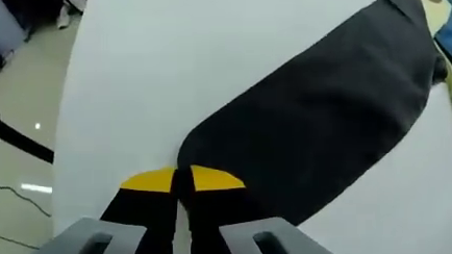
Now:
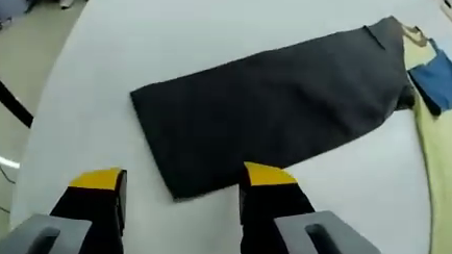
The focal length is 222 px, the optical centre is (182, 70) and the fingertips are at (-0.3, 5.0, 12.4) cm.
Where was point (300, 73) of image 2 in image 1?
[333, 75]
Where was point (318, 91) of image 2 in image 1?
[357, 92]
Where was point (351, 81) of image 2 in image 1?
[387, 70]
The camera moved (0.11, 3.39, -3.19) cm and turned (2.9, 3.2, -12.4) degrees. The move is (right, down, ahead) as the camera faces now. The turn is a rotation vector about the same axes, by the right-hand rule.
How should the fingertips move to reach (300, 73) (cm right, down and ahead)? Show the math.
Same point in image 1: (333, 75)
Lens distortion: too large to triangulate
Depth ≈ 18.0 cm
Right of the camera ≈ 10.6 cm
Down from the camera ≈ 0.3 cm
Offset = (right, down, depth) − fingertips = (10.6, 0.3, 18.0) − (-0.3, 5.0, 12.4) = (10.9, -4.7, 5.6) cm
Between the fingers? no
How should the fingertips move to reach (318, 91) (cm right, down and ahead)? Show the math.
Same point in image 1: (357, 92)
Lens distortion: too large to triangulate
Depth ≈ 16.5 cm
Right of the camera ≈ 11.7 cm
Down from the camera ≈ 1.8 cm
Offset = (right, down, depth) − fingertips = (11.7, 1.8, 16.5) − (-0.3, 5.0, 12.4) = (12.0, -3.2, 4.1) cm
Between the fingers? no
